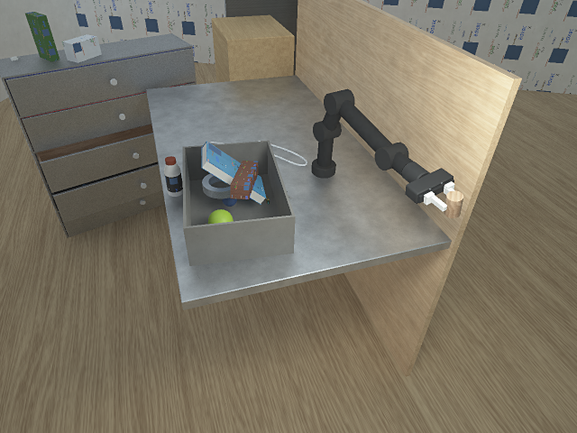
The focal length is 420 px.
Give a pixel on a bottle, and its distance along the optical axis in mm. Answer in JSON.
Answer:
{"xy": [173, 177], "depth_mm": 1200}

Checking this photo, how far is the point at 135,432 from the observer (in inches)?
52.86

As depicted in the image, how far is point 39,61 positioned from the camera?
5.582 ft

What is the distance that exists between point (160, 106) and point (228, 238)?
0.978 m

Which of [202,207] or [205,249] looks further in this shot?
[202,207]

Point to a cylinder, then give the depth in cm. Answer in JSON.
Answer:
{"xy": [453, 204], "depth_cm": 91.9}

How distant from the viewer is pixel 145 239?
206.3 cm

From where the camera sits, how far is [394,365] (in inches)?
61.12

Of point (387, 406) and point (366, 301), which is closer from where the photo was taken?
point (387, 406)

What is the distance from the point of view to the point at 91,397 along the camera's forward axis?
4.692 ft

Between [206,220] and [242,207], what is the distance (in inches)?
4.58

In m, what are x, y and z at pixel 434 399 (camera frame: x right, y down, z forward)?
(0.508, 0.636, 1.455)

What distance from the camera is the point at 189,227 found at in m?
0.948

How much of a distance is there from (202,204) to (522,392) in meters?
1.295

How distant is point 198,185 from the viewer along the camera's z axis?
50.62 inches

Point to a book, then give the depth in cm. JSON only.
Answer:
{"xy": [227, 169], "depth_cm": 111.4}

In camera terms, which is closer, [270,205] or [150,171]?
[270,205]

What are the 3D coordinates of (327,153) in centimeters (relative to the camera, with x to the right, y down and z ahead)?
(12.2, -19.5, 129.9)

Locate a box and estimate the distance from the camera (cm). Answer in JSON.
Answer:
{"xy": [244, 179], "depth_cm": 108.5}

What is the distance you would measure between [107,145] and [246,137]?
2.307ft

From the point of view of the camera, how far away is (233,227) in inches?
38.27
